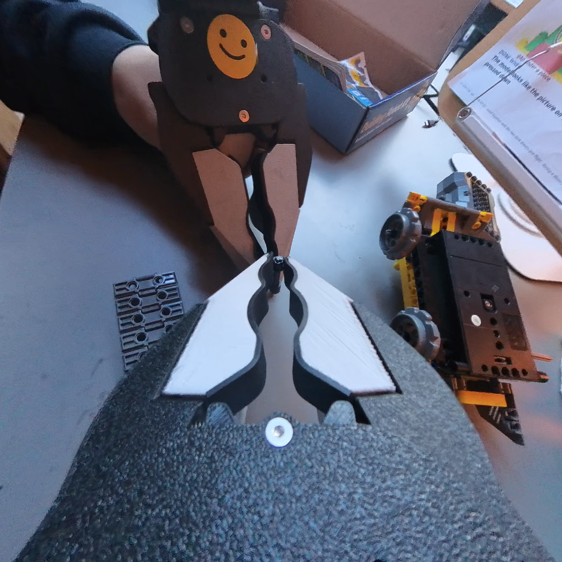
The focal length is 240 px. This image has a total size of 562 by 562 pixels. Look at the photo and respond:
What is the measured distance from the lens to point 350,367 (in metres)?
0.071

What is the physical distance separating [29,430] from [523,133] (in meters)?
0.454

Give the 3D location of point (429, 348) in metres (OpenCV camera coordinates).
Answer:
(0.088, 0.040, 0.139)

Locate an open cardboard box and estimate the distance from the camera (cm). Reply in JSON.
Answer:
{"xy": [380, 76], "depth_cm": 40.5}

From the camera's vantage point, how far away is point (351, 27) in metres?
0.397

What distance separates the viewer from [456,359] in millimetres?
154

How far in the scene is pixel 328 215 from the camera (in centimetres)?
24.5

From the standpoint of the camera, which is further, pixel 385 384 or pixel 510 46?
pixel 510 46

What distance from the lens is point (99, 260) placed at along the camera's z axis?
6.53 inches

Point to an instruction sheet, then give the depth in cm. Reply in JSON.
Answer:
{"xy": [523, 76], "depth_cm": 24.5}

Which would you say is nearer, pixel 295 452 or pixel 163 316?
pixel 295 452

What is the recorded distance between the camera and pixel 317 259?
0.708ft

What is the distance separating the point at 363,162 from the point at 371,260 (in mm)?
154

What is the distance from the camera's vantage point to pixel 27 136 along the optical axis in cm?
19.7

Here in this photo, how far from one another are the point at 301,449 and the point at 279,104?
16.4cm

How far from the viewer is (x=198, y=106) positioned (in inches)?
4.81

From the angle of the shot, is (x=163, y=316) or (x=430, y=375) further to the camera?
(x=163, y=316)

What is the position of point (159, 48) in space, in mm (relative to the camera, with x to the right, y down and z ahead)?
(-57, -109, 111)

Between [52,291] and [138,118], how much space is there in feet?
0.426
